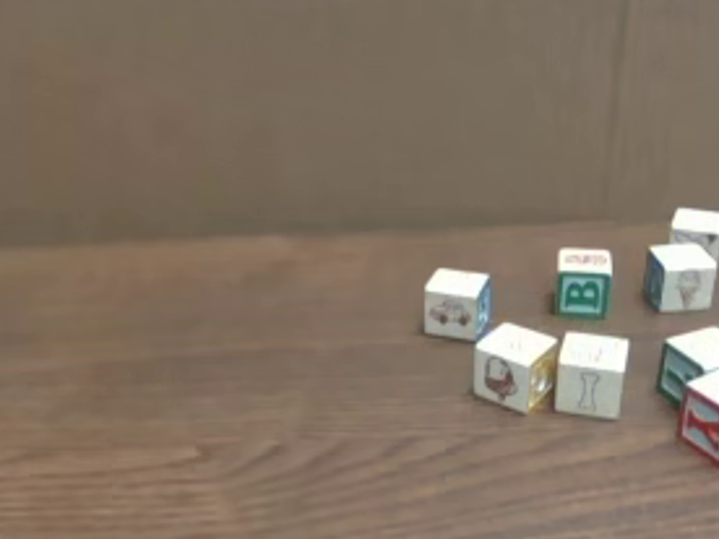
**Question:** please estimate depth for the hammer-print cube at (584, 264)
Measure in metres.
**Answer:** 0.480 metres

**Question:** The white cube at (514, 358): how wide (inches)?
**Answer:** 1.5 inches

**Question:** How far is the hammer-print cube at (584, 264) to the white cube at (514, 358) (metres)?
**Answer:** 0.107 metres

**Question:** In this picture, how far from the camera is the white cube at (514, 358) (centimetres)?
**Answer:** 40.3 centimetres

